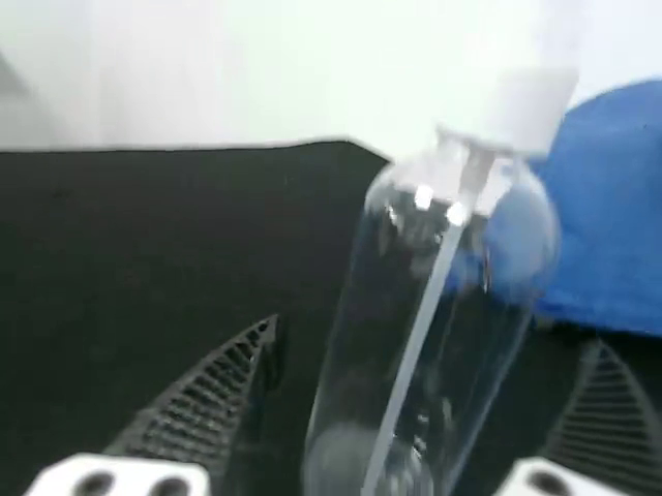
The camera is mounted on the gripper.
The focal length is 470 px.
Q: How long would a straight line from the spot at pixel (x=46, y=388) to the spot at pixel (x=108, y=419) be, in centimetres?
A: 2.4 centimetres
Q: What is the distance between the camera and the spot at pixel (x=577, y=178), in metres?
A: 0.198 metres
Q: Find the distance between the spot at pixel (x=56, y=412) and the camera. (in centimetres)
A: 13.4 centimetres
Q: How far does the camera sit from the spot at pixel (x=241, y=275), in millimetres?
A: 203 millimetres
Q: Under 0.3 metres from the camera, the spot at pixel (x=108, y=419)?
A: yep
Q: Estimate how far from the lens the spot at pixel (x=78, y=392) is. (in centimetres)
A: 14.1 centimetres
